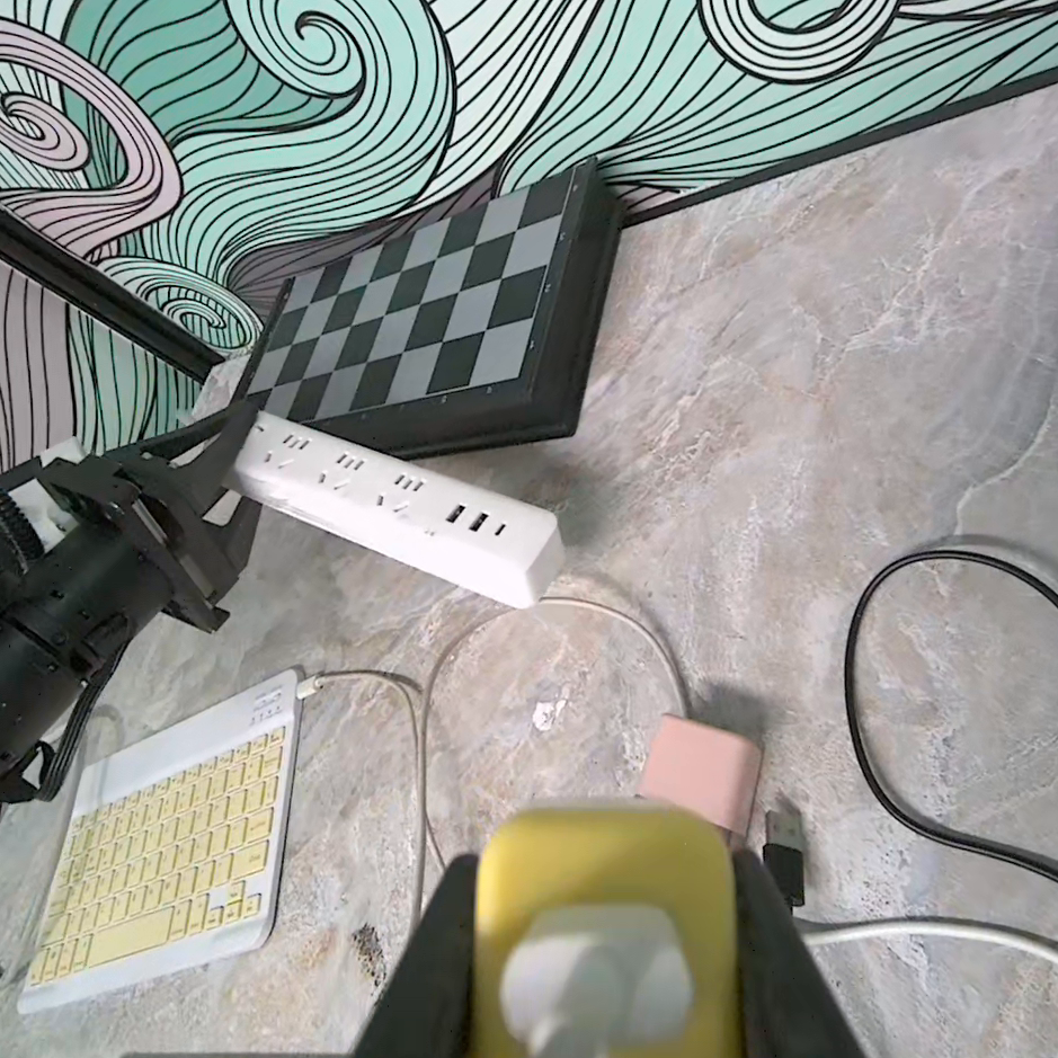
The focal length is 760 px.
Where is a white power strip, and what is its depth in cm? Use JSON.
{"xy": [486, 541], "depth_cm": 36.0}
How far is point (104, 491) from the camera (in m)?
0.38
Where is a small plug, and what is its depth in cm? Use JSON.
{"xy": [787, 832], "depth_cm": 29.3}
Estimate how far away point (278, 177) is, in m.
0.60
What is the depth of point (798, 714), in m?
0.31
